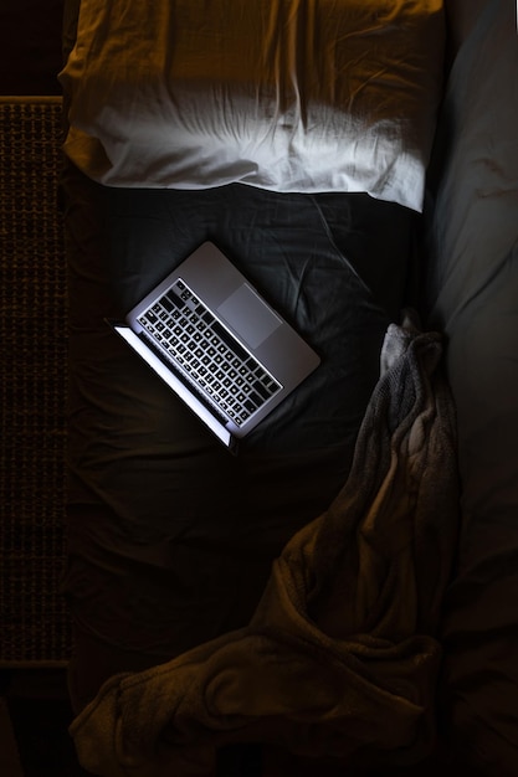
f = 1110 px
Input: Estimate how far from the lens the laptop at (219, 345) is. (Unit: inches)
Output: It's 78.5 in away.
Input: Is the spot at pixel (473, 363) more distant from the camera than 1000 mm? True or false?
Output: True.
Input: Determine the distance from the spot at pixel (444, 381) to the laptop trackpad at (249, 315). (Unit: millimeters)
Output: roughly 368 mm
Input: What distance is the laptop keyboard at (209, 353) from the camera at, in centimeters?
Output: The camera is 199.3 cm from the laptop keyboard at (209, 353).
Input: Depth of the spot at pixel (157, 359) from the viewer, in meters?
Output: 1.988 m.
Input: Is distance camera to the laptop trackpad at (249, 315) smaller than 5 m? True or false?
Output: True.
